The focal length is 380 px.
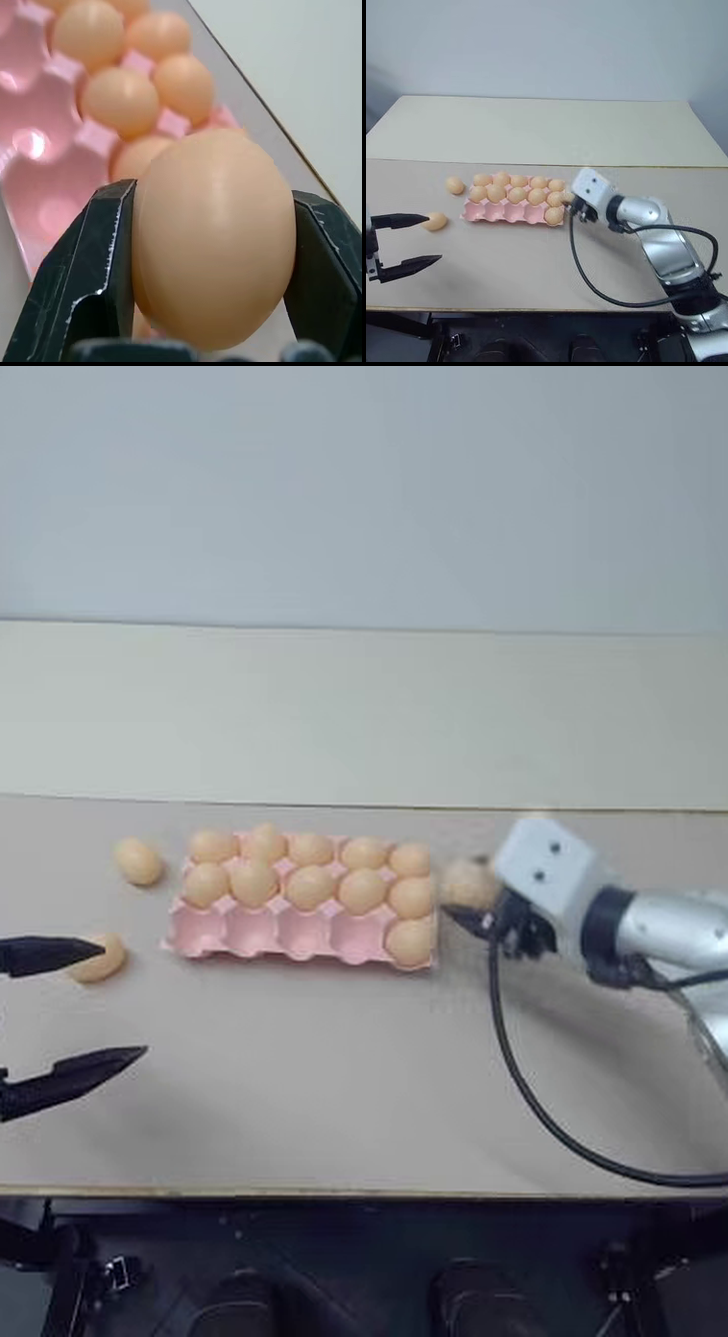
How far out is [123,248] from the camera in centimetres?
7.4

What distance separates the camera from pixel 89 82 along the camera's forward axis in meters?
0.198

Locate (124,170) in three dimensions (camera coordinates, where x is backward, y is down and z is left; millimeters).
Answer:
(-169, -5, 25)

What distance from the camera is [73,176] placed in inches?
6.86

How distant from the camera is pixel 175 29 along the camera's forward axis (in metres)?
0.233

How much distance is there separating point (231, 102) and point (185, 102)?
9.0 centimetres

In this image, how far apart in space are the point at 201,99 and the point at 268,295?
15.0 centimetres

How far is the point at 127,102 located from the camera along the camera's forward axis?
0.183 meters

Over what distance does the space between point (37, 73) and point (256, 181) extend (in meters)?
0.151

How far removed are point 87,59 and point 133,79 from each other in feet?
0.111

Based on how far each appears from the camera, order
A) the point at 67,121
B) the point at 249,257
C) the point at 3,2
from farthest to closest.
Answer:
the point at 3,2
the point at 67,121
the point at 249,257

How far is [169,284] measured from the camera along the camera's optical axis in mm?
77

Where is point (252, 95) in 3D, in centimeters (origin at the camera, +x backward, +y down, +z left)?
(-30.5, -6.9, -5.8)

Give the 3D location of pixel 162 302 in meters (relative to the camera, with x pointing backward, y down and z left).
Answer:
(-0.078, 0.025, 0.004)

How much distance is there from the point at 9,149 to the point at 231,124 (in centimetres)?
12.6

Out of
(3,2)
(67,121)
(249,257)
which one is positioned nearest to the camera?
(249,257)

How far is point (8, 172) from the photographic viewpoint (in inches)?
6.16

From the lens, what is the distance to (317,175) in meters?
0.280

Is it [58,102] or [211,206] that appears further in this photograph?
[58,102]

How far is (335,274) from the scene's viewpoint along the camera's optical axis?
0.067 m

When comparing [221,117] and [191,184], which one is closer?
[191,184]

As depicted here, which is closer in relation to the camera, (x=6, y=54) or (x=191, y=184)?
(x=191, y=184)
